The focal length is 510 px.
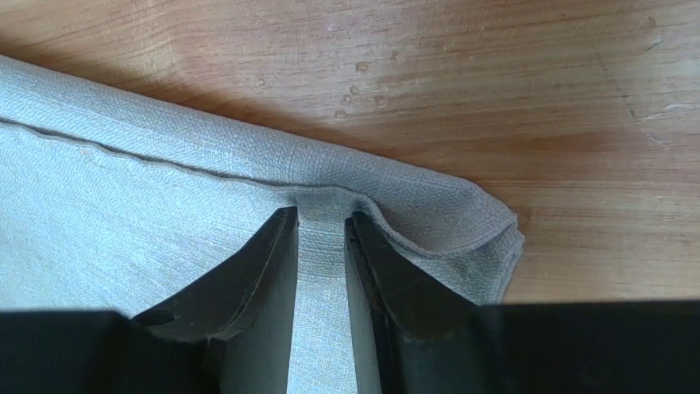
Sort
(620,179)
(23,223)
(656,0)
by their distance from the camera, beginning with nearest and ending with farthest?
(656,0) → (620,179) → (23,223)

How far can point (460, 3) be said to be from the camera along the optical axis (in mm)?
110

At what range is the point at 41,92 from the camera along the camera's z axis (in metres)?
0.168

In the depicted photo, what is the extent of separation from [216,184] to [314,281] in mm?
46

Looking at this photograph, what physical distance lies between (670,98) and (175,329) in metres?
0.104

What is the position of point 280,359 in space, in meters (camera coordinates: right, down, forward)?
(-0.014, 0.033, 0.105)

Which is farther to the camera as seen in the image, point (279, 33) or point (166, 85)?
point (166, 85)

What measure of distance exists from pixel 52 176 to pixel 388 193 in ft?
0.447

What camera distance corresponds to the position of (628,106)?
0.360ft

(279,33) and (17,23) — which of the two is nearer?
(279,33)

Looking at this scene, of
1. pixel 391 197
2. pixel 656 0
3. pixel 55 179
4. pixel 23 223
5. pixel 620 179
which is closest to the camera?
pixel 656 0

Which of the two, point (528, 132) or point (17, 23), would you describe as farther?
point (17, 23)

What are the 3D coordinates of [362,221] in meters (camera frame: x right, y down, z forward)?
(0.003, 0.006, 0.134)

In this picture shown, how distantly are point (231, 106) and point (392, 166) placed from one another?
0.050m

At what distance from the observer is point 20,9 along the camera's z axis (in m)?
0.156

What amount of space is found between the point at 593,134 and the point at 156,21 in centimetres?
11.8

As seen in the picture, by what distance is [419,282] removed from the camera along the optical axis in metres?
0.093

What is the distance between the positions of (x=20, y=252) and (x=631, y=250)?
254 millimetres

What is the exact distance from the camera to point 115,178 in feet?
0.591

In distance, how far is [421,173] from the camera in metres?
0.136

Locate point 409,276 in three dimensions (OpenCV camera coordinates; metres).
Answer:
(0.011, 0.014, 0.096)

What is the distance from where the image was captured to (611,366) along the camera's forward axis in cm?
3.3

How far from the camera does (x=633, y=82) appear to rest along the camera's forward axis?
0.107 metres
